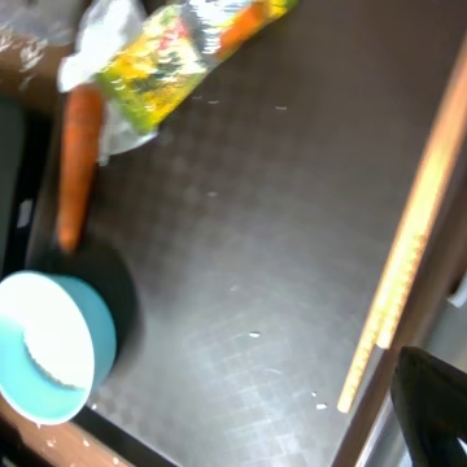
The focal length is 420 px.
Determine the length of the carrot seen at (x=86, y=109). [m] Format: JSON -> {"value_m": 0.134}
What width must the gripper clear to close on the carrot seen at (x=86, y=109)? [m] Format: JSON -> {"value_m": 0.025}
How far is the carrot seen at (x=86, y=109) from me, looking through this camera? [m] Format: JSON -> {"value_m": 0.317}
